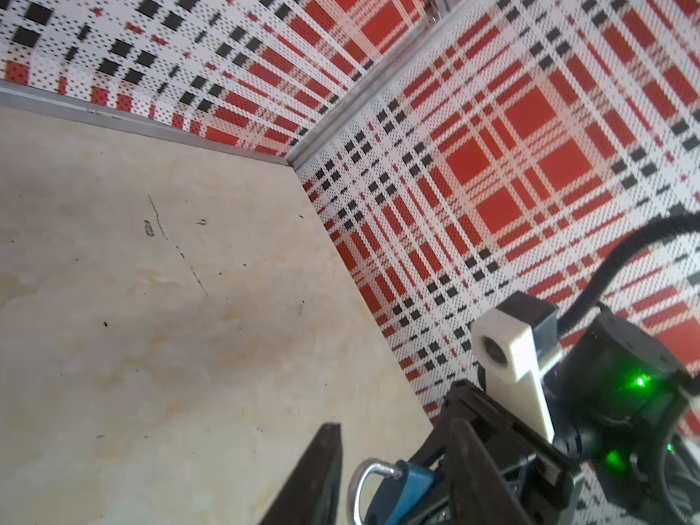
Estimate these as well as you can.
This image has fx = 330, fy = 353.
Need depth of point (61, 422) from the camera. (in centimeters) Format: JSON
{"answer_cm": 29.8}
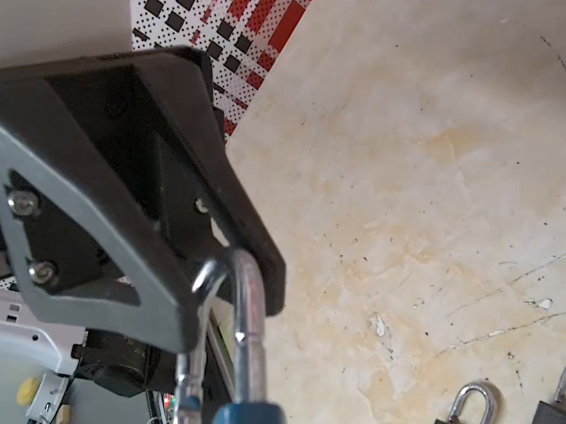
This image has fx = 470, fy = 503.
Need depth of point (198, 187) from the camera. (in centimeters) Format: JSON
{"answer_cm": 11.9}
